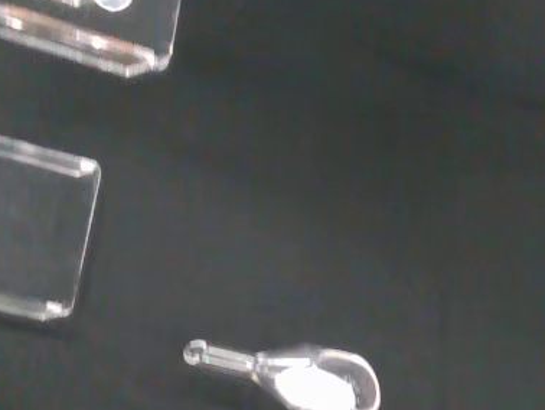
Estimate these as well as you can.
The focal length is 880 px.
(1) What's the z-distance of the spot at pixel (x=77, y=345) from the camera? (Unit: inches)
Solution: I'd estimate 17.0 in.
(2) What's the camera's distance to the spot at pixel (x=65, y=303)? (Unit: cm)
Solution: The spot at pixel (x=65, y=303) sits about 43.9 cm away.
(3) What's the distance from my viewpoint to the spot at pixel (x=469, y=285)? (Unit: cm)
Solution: Around 54.6 cm.
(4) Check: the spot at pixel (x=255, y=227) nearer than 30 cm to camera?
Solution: no
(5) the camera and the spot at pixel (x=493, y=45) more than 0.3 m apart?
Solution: yes
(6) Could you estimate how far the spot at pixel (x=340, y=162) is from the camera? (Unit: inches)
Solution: Maybe 22.0 in.
